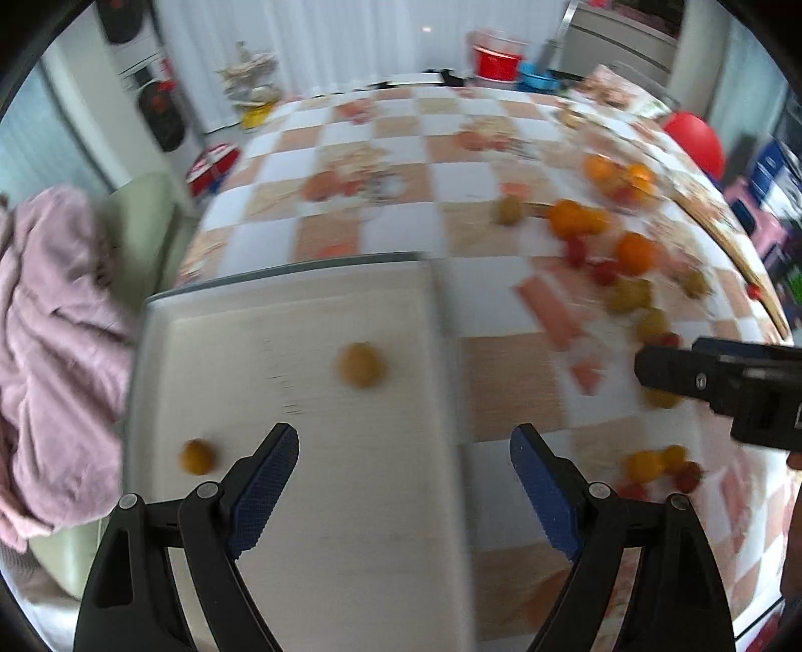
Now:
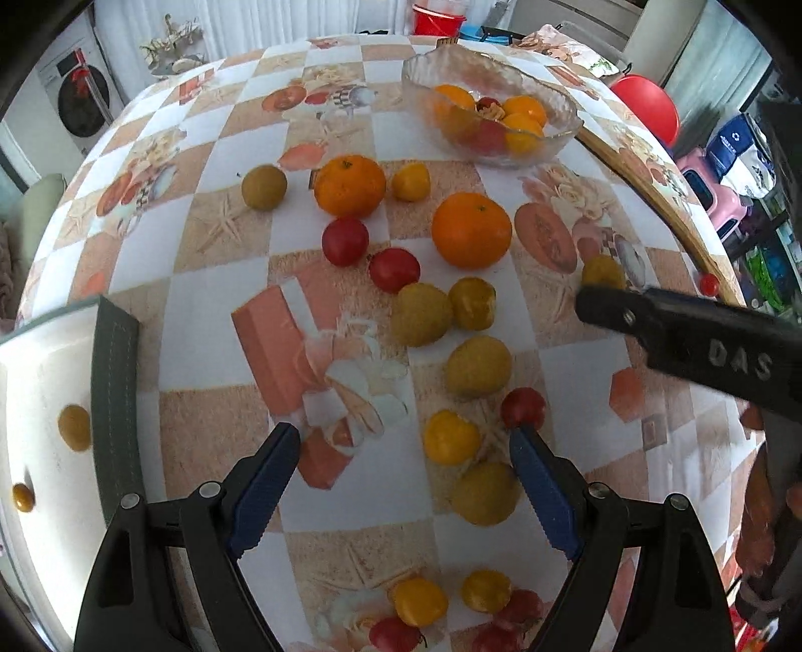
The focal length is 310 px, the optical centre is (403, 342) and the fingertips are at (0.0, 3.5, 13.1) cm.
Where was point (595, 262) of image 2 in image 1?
[692, 275]
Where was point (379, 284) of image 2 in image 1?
[599, 280]
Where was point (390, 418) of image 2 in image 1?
[616, 353]
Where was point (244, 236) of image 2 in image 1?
[501, 240]
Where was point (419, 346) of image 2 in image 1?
[627, 314]
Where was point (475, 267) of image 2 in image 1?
[637, 274]
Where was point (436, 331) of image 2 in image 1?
[632, 308]
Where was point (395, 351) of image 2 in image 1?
[612, 318]
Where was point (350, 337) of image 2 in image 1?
[588, 308]
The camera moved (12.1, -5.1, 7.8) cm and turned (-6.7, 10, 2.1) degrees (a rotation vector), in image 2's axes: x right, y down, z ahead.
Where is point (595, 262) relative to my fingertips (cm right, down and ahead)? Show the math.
Same point in image 1: (692, 275)
Lens distortion: too large to triangulate
Depth ≈ 13.8 cm
Right of the camera ≈ 10.2 cm
Down from the camera ≈ -4.3 cm
From the fingertips = (right, down, depth) - fingertips = (10.2, -4.3, 13.8) - (0.0, 3.5, 13.1) = (10.2, -7.8, 0.7) cm
Would closing now pinch that exact spot? no
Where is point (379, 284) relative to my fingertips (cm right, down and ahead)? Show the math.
Same point in image 1: (599, 280)
Lens distortion: too large to triangulate
Depth ≈ 13.3 cm
Right of the camera = (x - centre x) × depth / focal length = (379 - 403) × 13.3 / 310 = -1.0 cm
Down from the camera = (y - centre y) × depth / focal length = (284 - 342) × 13.3 / 310 = -2.5 cm
From the fingertips = (right, down, depth) - fingertips = (-1.0, -2.5, 13.3) - (0.0, 3.5, 13.1) = (-1.0, -6.0, 0.2) cm
Would closing now pinch that exact spot? no
